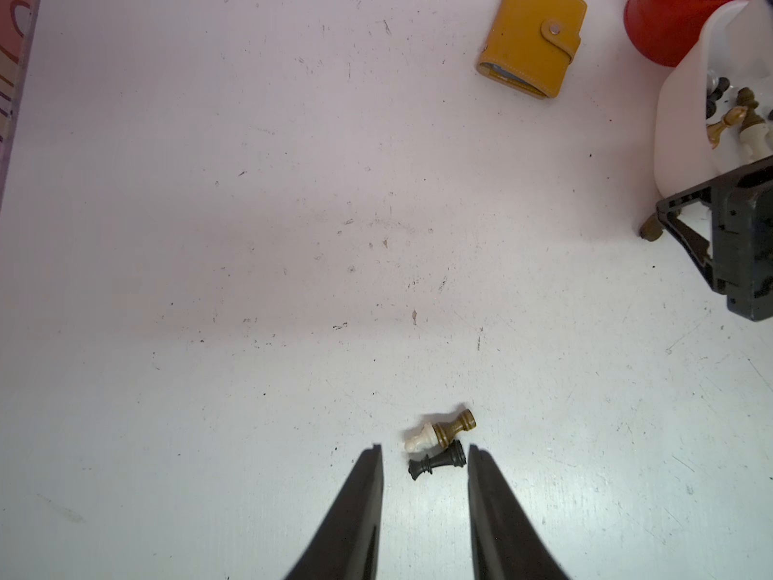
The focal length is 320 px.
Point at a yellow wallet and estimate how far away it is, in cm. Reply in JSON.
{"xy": [532, 45], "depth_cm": 29.5}
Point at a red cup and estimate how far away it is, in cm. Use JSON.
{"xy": [664, 25], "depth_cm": 29.9}
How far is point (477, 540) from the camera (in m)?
0.085
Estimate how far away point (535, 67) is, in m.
0.292
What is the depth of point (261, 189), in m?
0.273
